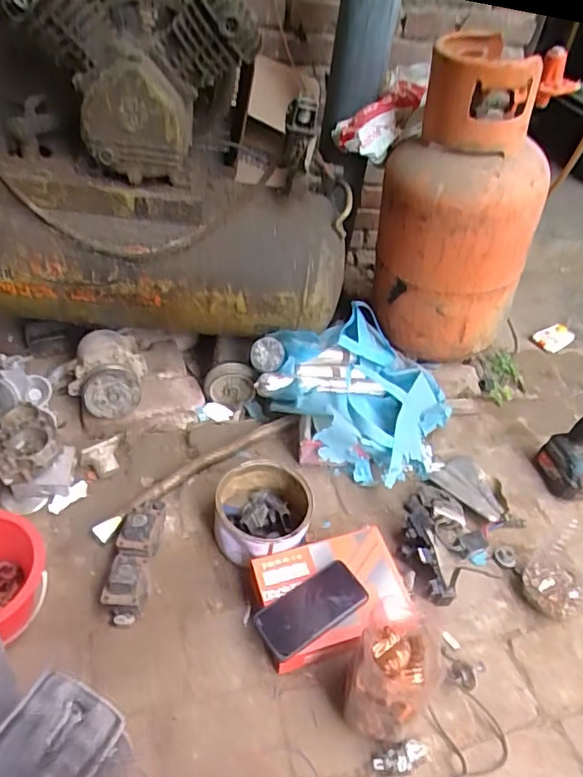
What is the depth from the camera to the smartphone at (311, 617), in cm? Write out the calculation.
Edges: (263, 642), (357, 579)
Real span across the view ≈ 16.1 cm
Apparent span = √((357 − 263)² + (642 − 579)²) = 113 px
Focal length ≈ 560 px
Distance from the camera = focal length × real span ÷ apparent span = 560 × 16.1 ÷ 113 = 79.8 cm
